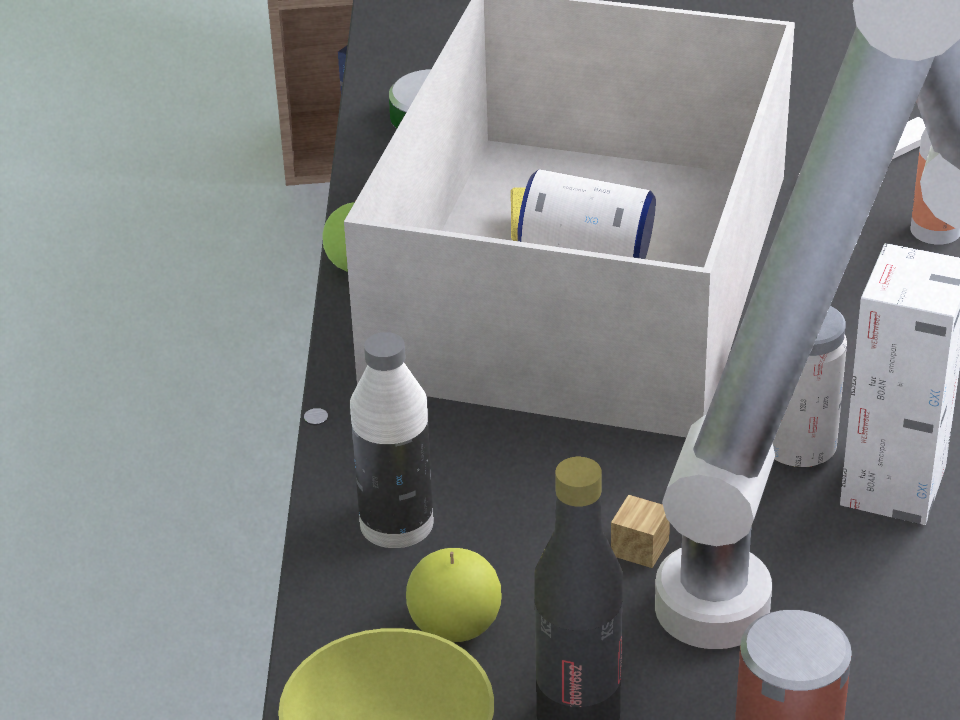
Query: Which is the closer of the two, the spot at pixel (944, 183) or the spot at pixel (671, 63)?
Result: the spot at pixel (944, 183)
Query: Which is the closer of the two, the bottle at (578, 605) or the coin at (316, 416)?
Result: the bottle
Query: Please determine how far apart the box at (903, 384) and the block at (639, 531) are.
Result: 0.23 m
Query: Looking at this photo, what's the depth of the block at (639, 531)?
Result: 1.66 m
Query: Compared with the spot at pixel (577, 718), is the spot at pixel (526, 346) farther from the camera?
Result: yep
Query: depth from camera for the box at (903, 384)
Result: 1.63 m
